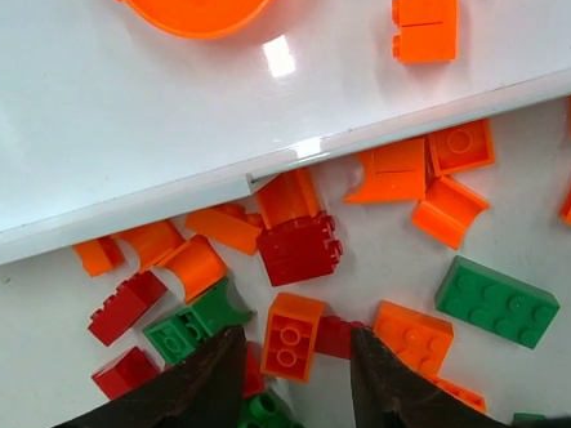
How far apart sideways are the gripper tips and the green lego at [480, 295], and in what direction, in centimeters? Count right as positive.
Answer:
5.5
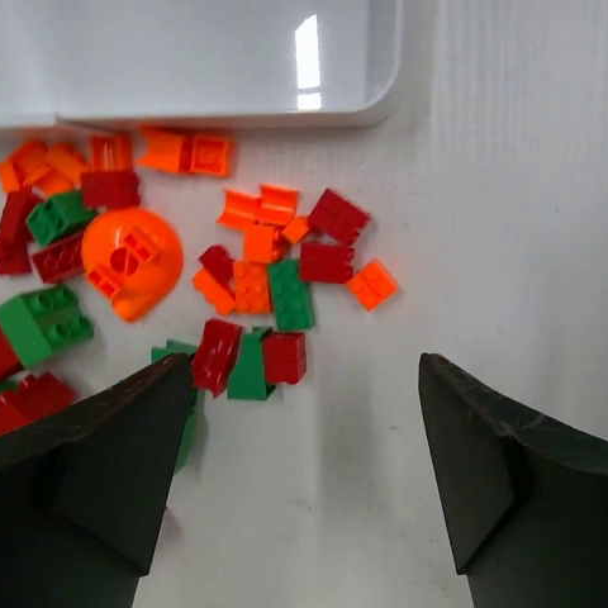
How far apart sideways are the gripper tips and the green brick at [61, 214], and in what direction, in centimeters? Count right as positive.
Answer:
-11.3
